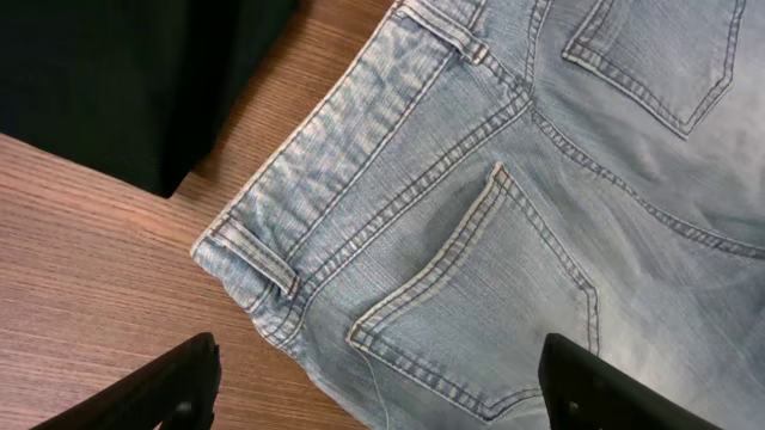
> Seen from the wrist camera, if the arm fetches the denim @ column 506, row 197 and brings it back to the gripper's starting point, is the trip out a move to the left?
no
> Would shifting the gripper slightly leftward, as seen by the camera, bring it nearer to the denim @ column 506, row 197?
no
